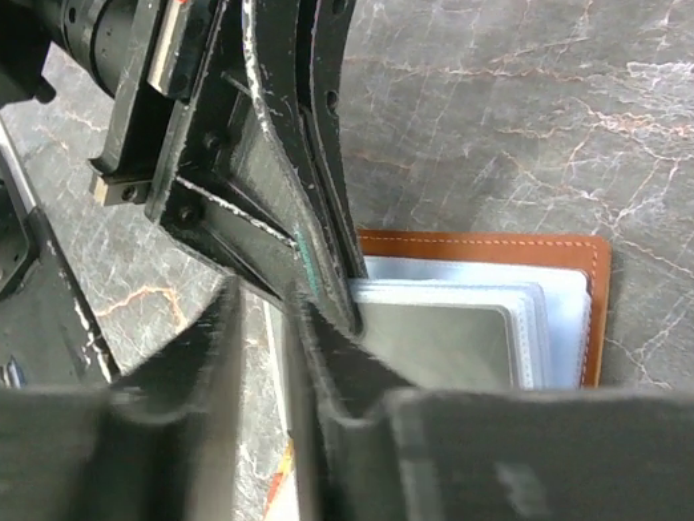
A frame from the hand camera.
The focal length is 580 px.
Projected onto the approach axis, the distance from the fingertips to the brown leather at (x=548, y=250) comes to three centimetres.
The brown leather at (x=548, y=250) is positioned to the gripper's right.
